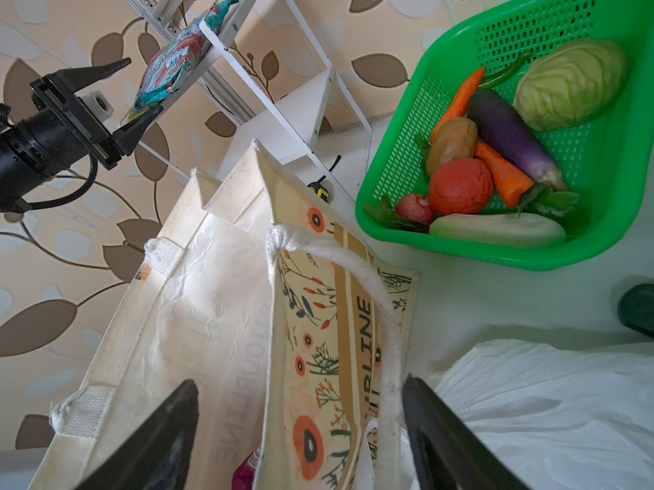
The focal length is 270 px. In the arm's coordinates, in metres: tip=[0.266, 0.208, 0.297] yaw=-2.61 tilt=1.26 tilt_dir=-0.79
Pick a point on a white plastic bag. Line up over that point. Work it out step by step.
White plastic bag: at (578, 417)
Spot straight below the gripper: (475, 454)
Gap right in the picture ≈ 0.089 m
Gap up in the picture ≈ 0.016 m
Picture right, in the arm's axes = (cos(yaw), sin(yaw)) = (cos(-2.61), sin(-2.61)) = (-0.862, -0.507)
Picture up, in the arm's axes = (-sin(yaw), cos(yaw)) = (0.507, -0.862)
Move = gap right × picture right + gap up × picture up = 0.089 × (-0.862, -0.507) + 0.016 × (0.507, -0.862) = (-0.069, -0.059) m
Goal = tip + move = (0.266, 0.208) + (-0.069, -0.059) = (0.197, 0.149) m
Length of the move = √((-0.069)² + (-0.059)²) = 0.091 m
Lined up to begin with (within 0.02 m)? 0.091 ≥ 0.02, so no
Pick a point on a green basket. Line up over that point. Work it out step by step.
Green basket: at (592, 165)
Spot straight below the gripper: (475, 454)
Gap right in the picture ≈ 0.218 m
Gap up in the picture ≈ 0.234 m
Picture right, in the arm's axes = (cos(yaw), sin(yaw)) = (cos(-2.61), sin(-2.61)) = (-0.862, -0.507)
Picture up, in the arm's axes = (-sin(yaw), cos(yaw)) = (0.507, -0.862)
Move = gap right × picture right + gap up × picture up = 0.218 × (-0.862, -0.507) + 0.234 × (0.507, -0.862) = (-0.069, -0.312) m
Goal = tip + move = (0.266, 0.208) + (-0.069, -0.312) = (0.197, -0.104) m
Length of the move = √((-0.069)² + (-0.312)²) = 0.320 m
Lined up to begin with (within 0.02 m)? 0.320 ≥ 0.02, so no
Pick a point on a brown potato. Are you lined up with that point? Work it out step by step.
Brown potato: at (453, 145)
Spot straight below the gripper: (475, 454)
Gap right in the picture ≈ 0.108 m, after correcting for the viewing angle (in raw pixels, the point is left of the landing spot)
Gap up in the picture ≈ 0.316 m
Picture right, in the arm's axes = (cos(yaw), sin(yaw)) = (cos(-2.61), sin(-2.61)) = (-0.862, -0.507)
Picture up, in the arm's axes = (-sin(yaw), cos(yaw)) = (0.507, -0.862)
Move = gap right × picture right + gap up × picture up = 0.108 × (-0.862, -0.507) + 0.316 × (0.507, -0.862) = (0.067, -0.327) m
Goal = tip + move = (0.266, 0.208) + (0.067, -0.327) = (0.333, -0.119) m
Length of the move = √(0.067² + (-0.327)²) = 0.334 m
Lined up (within 0.02 m)? 0.334 ≥ 0.02, so no
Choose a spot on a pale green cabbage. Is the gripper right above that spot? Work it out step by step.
Pale green cabbage: at (570, 82)
Spot straight below the gripper: (475, 454)
Gap right in the picture ≈ 0.225 m
Gap up in the picture ≈ 0.285 m
Picture right, in the arm's axes = (cos(yaw), sin(yaw)) = (cos(-2.61), sin(-2.61)) = (-0.862, -0.507)
Picture up, in the arm's axes = (-sin(yaw), cos(yaw)) = (0.507, -0.862)
Move = gap right × picture right + gap up × picture up = 0.225 × (-0.862, -0.507) + 0.285 × (0.507, -0.862) = (-0.049, -0.360) m
Goal = tip + move = (0.266, 0.208) + (-0.049, -0.360) = (0.217, -0.152) m
Length of the move = √((-0.049)² + (-0.360)²) = 0.363 m
Lined up (within 0.02 m)? 0.363 ≥ 0.02, so no
